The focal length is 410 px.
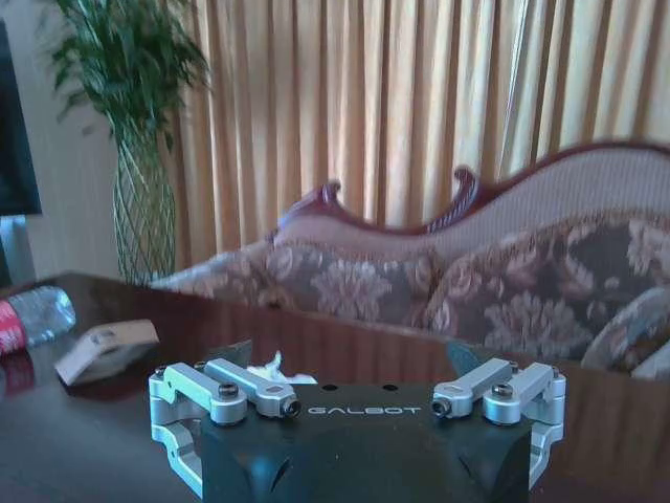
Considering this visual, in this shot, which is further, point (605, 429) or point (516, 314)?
point (516, 314)

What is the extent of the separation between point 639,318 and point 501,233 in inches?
24.99

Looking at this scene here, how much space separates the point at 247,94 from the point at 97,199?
1.268m

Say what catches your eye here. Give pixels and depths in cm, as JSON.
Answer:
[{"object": "tan paper scrap", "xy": [106, 351], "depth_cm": 46.9}, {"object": "plastic bottle", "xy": [31, 320], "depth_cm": 52.4}]

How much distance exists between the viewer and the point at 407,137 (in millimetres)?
2173

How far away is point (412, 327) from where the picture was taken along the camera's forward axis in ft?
4.970

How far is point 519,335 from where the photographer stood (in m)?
1.305

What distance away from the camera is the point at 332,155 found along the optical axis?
2.396 m

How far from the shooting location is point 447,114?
6.831 feet

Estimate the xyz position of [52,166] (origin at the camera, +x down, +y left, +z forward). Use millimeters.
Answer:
(-541, 1701, 2482)

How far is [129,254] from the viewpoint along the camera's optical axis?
218.1 cm

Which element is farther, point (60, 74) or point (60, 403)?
point (60, 74)

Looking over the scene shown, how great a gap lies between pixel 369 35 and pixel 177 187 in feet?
5.216

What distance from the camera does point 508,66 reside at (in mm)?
1919

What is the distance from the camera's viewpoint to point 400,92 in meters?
2.136

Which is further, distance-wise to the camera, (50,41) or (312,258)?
(50,41)

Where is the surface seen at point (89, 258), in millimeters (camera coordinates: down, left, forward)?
(27, 1640, 2765)

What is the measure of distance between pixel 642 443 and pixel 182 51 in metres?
2.209
